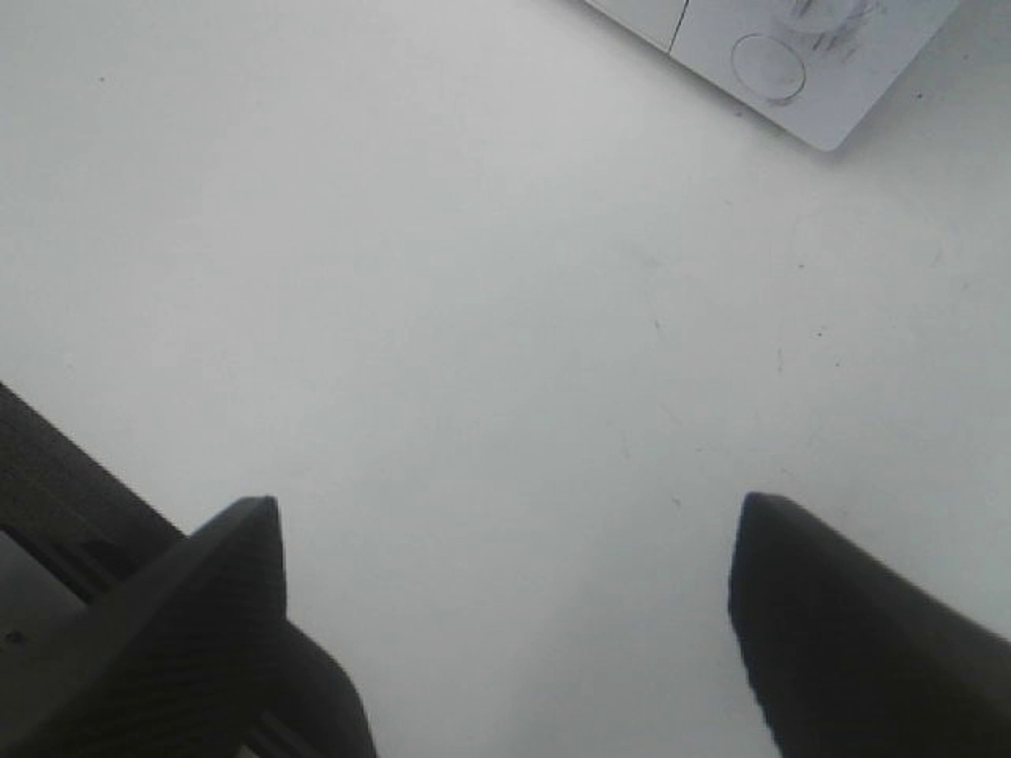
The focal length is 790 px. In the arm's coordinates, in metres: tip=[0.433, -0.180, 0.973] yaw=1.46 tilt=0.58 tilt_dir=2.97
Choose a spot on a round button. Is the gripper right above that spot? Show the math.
Round button: pixel (766, 67)
Where the gripper would land: (473, 534)
Gap right in the image: about 0.130 m
Gap up in the image: about 0.206 m
Image right, in the arm's axes = (cos(yaw), sin(yaw)) = (cos(1.46), sin(1.46)) = (0.111, 0.994)
Image up, in the arm's axes = (-sin(yaw), cos(yaw)) = (-0.994, 0.111)
Move = gap right * image right + gap up * image up = 0.130 * (0.111, 0.994) + 0.206 * (-0.994, 0.111) = (-0.190, 0.152) m
Goal = tip + move = (0.433, -0.180) + (-0.190, 0.152) = (0.243, -0.028) m
Length of the move = sqrt((-0.190)^2 + 0.152^2) = 0.243 m
Lined up (within 0.02 m)? 0.243 >= 0.02, so no
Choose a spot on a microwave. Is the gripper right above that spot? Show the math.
Microwave: pixel (809, 62)
Where the gripper would land: (473, 534)
Gap right in the image: about 0.142 m
Gap up in the image: about 0.198 m
Image right, in the arm's axes = (cos(yaw), sin(yaw)) = (cos(1.46), sin(1.46)) = (0.111, 0.994)
Image up, in the arm's axes = (-sin(yaw), cos(yaw)) = (-0.994, 0.111)
Move = gap right * image right + gap up * image up = 0.142 * (0.111, 0.994) + 0.198 * (-0.994, 0.111) = (-0.181, 0.163) m
Goal = tip + move = (0.433, -0.180) + (-0.181, 0.163) = (0.252, -0.017) m
Length of the move = sqrt((-0.181)^2 + 0.163^2) = 0.244 m
Lined up (within 0.02 m)? 0.244 >= 0.02, so no
